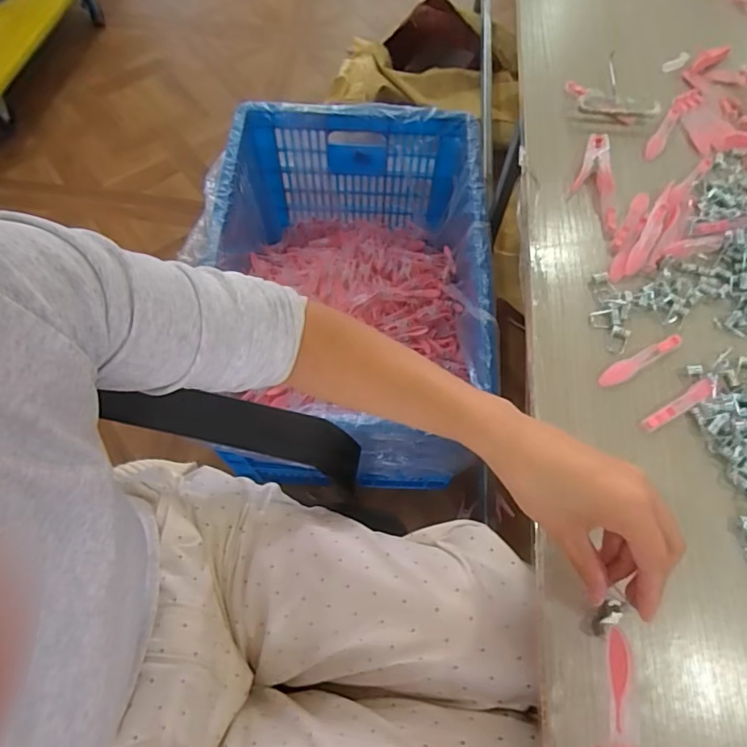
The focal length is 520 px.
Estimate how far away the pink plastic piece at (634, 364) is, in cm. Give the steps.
Edges: (598, 383), (681, 342)
Actual span ≈ 7.5 cm
Span in pixels = √((681 − 598)² + (383 − 342)²) = 93 px
Distance from the camera = focal length × actual span / span in pixels = 520 × 7.5 / 93 = 41.9 cm
